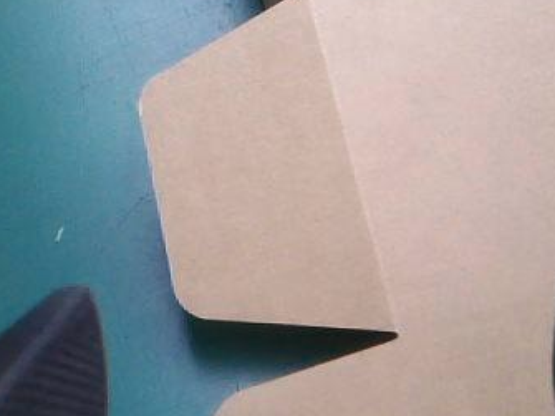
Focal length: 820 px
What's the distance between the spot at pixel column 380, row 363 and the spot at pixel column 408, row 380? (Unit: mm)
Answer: Roughly 14 mm in a straight line.
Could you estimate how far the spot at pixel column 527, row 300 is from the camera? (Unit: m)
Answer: The camera is 0.362 m from the spot at pixel column 527, row 300.
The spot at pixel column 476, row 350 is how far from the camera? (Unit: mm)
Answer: The camera is 359 mm from the spot at pixel column 476, row 350.
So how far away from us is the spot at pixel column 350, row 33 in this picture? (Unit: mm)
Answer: It's 395 mm away.
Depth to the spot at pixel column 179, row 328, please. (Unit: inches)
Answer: Close to 17.0 in.
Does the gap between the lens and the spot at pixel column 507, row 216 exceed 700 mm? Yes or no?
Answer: No.
